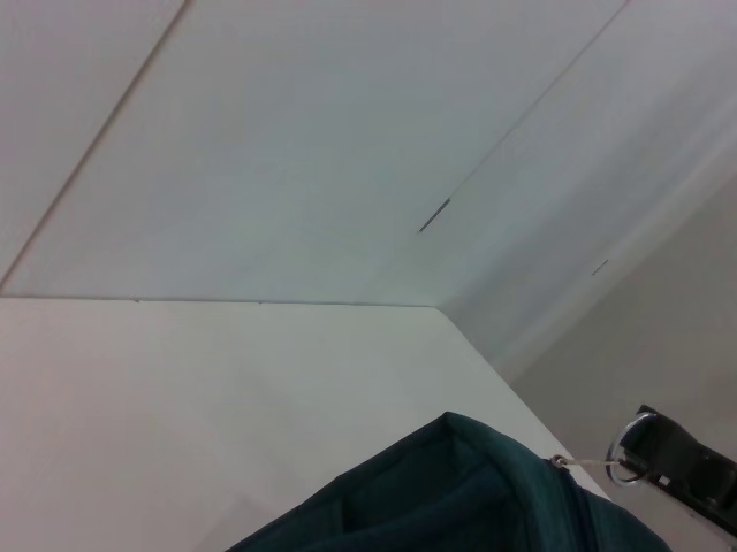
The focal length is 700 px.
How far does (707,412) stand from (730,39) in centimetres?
111.7

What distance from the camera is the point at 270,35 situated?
365mm

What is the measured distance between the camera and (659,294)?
1.752 meters

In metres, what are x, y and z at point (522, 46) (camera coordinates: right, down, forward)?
(0.123, -0.179, 0.543)

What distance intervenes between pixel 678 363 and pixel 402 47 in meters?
1.533

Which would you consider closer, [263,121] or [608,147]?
[263,121]

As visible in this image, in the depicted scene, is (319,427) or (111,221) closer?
(111,221)

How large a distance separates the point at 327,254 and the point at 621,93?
0.383 meters

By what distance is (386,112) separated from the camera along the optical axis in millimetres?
486

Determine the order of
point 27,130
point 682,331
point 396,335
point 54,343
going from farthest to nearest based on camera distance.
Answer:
point 682,331 > point 396,335 > point 54,343 > point 27,130

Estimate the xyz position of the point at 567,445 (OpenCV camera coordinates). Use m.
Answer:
(0.539, 0.437, 1.851)

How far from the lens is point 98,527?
1.064ft

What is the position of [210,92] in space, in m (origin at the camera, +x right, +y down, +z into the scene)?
(-0.079, -0.098, 0.369)

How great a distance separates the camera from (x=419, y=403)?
0.660 meters

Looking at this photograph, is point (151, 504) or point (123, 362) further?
point (123, 362)

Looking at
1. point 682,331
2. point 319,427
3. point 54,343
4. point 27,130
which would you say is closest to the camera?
point 27,130

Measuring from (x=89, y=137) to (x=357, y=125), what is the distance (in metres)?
0.191

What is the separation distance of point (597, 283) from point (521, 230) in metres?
0.739

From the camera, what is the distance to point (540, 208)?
0.871m

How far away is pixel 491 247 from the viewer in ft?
2.837

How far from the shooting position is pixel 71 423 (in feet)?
1.176

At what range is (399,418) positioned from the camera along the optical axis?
61.0 centimetres

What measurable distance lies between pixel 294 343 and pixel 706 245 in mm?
1439
